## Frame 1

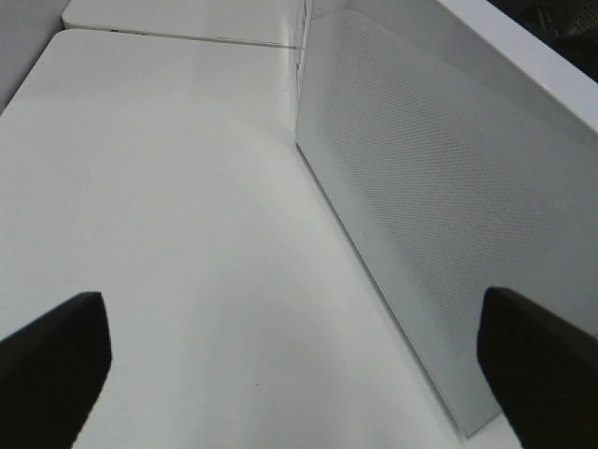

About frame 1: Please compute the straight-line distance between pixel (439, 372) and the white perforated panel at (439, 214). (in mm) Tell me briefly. Close to 137 millimetres.
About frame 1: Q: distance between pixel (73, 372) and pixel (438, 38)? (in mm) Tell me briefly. About 262 millimetres, straight-line.
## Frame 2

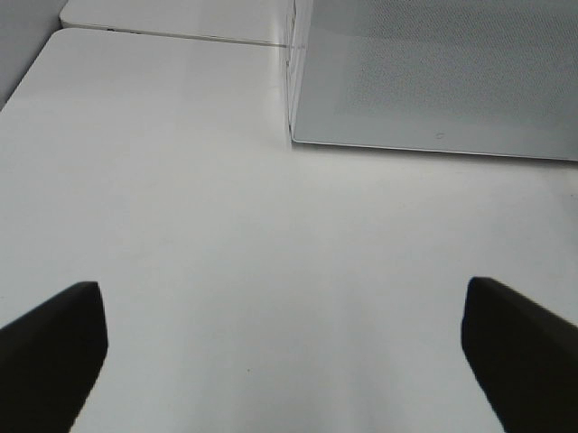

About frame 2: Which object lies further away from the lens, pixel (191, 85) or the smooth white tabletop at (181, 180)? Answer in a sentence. That's pixel (191, 85).
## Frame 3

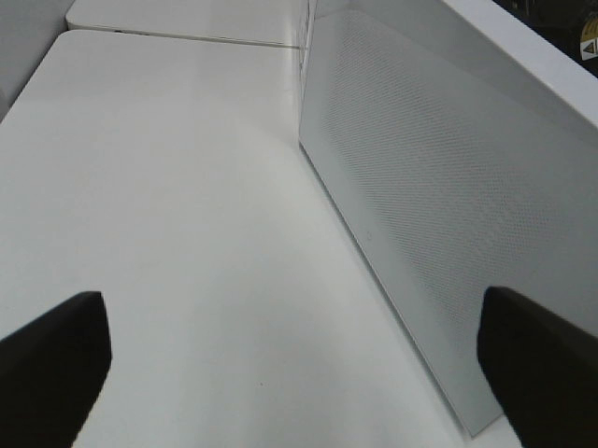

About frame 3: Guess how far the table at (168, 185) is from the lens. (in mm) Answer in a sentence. It's about 499 millimetres away.
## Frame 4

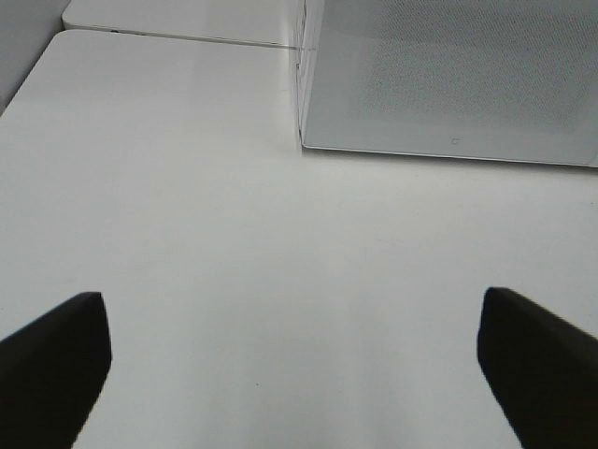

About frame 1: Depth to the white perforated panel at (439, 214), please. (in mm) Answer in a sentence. The white perforated panel at (439, 214) sits about 319 millimetres away.
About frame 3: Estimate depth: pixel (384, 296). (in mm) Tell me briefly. 428 millimetres from the camera.
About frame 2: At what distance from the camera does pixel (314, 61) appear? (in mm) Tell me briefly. 457 millimetres.
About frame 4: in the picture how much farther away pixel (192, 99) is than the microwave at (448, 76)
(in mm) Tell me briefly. Looks like 139 millimetres.
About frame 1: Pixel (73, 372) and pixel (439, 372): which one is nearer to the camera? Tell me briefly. Looks like pixel (73, 372).
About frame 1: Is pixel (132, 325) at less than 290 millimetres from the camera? no
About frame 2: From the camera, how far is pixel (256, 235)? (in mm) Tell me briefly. Roughly 458 millimetres.
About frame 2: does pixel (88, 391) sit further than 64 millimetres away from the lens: yes
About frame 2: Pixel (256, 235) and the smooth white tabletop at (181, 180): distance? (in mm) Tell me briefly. Estimated: 114 millimetres.
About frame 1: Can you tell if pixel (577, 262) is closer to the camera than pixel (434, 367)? yes
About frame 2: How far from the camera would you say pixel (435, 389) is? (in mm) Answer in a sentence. It's 367 millimetres away.
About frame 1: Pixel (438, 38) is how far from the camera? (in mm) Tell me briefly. Depth: 281 millimetres.
